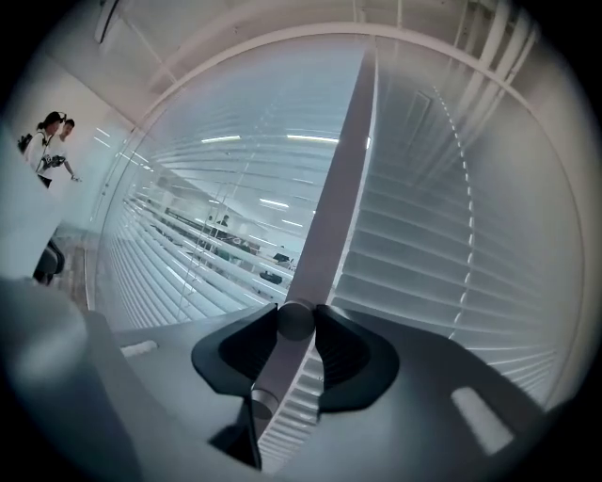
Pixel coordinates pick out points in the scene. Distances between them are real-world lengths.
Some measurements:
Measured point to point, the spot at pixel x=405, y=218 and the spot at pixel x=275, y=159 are 19 cm apart.
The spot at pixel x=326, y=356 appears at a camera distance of 9 cm.
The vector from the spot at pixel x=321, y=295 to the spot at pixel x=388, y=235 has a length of 9 cm.
